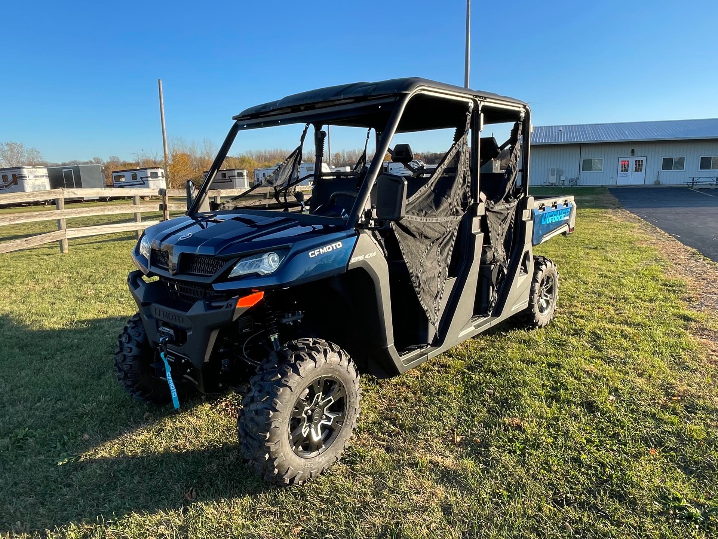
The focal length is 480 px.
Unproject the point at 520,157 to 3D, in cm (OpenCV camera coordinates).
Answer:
(151, -104, 448)

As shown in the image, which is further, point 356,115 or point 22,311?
point 22,311

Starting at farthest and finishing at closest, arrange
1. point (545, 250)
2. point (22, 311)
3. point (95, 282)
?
point (545, 250)
point (95, 282)
point (22, 311)

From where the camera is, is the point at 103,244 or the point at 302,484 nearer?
the point at 302,484

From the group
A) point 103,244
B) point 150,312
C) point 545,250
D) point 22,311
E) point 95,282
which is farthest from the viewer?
point 103,244

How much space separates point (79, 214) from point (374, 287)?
10537mm

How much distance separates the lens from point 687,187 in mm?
30266

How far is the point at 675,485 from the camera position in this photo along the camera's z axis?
2680 millimetres

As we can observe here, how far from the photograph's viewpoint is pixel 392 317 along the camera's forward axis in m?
3.54

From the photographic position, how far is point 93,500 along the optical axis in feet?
8.76

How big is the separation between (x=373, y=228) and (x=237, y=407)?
6.01 ft

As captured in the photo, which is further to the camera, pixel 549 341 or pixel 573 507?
pixel 549 341

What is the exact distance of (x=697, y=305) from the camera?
235 inches

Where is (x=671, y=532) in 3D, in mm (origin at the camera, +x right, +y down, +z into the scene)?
(1536, 1295, 2357)

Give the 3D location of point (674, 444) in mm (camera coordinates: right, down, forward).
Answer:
(2017, 1120, 3062)

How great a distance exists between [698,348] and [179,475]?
4672mm

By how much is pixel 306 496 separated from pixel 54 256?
1009 centimetres

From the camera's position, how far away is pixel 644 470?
281cm

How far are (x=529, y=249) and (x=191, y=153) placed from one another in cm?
4831

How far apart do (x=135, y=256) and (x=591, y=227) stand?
13.0 metres

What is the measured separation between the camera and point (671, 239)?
1118 cm

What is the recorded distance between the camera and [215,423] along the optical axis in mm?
3430

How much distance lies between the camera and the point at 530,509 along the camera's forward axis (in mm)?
2531
